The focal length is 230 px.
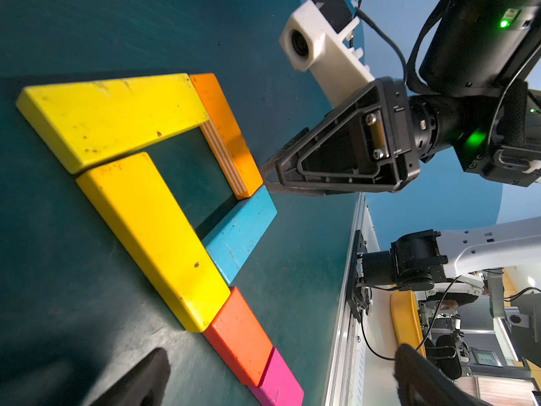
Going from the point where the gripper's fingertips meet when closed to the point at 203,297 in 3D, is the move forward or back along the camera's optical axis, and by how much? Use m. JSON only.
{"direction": "forward", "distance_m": 0.035}

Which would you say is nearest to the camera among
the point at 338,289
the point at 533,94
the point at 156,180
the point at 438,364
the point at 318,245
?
the point at 156,180

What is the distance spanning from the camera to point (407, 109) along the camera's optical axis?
0.479 feet

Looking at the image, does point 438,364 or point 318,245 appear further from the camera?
point 438,364

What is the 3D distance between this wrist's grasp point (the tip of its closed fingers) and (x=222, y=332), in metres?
0.056

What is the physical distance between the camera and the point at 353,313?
0.368 m

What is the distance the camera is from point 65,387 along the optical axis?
0.277 feet

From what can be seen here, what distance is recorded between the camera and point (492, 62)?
155 mm

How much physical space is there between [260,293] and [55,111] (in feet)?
0.516

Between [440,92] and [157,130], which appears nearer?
[157,130]

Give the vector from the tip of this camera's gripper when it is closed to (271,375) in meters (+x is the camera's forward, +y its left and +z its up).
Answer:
(0.067, 0.004, -0.062)

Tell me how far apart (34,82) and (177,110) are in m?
0.057

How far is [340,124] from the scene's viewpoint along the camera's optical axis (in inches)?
5.74

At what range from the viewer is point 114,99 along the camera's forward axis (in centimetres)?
11.1

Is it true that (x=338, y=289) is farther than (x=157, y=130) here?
Yes

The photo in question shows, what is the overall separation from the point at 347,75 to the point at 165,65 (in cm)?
12.6

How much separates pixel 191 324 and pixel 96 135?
0.095 meters

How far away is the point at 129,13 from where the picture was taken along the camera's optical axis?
0.142m

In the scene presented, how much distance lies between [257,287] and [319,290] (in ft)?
0.410

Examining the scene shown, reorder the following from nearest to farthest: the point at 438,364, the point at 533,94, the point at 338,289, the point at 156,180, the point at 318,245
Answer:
1. the point at 156,180
2. the point at 533,94
3. the point at 318,245
4. the point at 338,289
5. the point at 438,364

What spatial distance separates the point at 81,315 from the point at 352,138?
164 mm

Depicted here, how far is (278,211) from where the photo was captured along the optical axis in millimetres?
235

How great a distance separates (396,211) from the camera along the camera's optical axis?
630 mm

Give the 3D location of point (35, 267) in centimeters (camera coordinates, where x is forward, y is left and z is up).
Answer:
(8.7, 8.6, -2.2)

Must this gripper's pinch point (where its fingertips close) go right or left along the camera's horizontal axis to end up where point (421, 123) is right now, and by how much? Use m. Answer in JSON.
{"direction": "right", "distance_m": 0.118}

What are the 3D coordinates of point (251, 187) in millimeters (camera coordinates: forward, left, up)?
(185, 15, 11)

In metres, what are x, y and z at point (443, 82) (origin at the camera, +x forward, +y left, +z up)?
(0.178, -0.137, 0.089)
